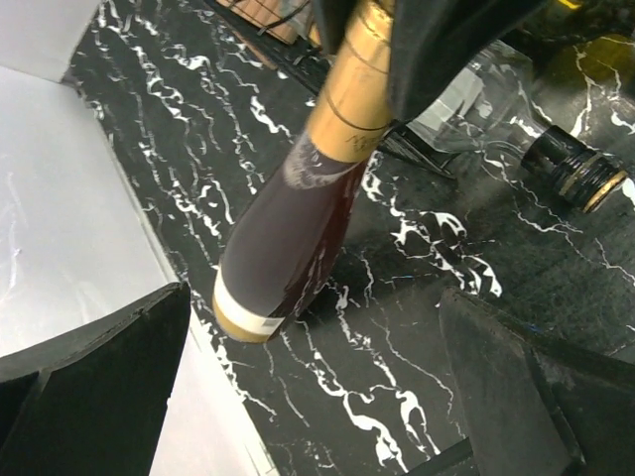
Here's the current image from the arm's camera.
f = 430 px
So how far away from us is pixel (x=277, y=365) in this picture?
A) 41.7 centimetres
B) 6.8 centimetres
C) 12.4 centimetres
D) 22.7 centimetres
A
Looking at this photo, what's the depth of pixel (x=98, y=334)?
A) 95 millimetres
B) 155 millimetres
A
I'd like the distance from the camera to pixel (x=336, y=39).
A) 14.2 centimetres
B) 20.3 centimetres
A
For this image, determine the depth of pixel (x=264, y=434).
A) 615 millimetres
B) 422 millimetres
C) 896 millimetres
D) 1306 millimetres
B
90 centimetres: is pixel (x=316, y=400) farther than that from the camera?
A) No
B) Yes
A
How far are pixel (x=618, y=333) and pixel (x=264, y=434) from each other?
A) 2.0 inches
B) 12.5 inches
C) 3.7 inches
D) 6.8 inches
B
